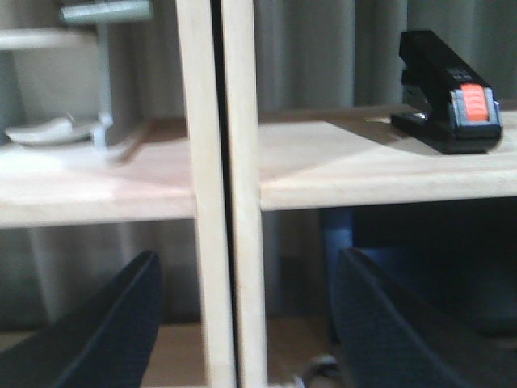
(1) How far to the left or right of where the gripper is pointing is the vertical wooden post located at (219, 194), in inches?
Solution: 0.7 inches to the left
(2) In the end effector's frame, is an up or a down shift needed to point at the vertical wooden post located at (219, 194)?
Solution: down
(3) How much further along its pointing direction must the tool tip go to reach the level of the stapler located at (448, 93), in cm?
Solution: 21.2 centimetres
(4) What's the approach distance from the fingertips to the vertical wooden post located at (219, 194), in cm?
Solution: 13.0 centimetres
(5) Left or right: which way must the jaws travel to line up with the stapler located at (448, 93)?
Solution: right
